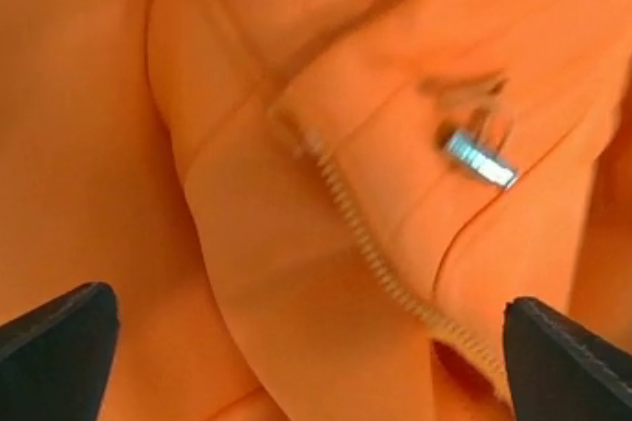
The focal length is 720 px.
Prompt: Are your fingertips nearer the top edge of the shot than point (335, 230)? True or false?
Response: false

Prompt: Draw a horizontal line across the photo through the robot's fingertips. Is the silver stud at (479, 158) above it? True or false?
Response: true

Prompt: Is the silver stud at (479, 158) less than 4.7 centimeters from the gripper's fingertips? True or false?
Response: false

